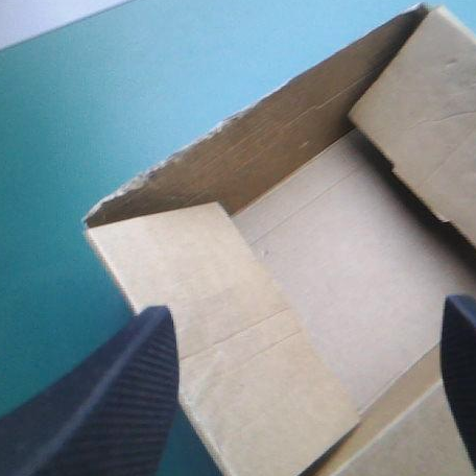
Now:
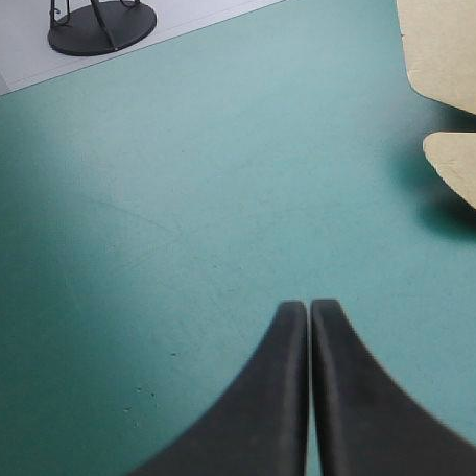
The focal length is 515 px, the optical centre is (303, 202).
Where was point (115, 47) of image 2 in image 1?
out of view
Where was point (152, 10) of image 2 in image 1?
out of view
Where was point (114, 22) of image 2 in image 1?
out of view
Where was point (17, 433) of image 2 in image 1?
out of view
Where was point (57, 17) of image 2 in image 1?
out of view
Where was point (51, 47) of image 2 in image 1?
out of view
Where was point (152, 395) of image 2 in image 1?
out of view
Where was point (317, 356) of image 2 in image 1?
on the gripper
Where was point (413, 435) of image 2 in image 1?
on the gripper
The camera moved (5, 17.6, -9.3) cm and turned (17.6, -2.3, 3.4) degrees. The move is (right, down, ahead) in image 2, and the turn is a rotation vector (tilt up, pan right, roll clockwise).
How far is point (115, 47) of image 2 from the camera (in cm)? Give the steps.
Same point in image 1: out of view, so can't triangulate
Depth ≈ 243.4 cm
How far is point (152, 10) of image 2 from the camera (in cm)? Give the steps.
Same point in image 1: out of view, so can't triangulate
Depth ≈ 264.6 cm
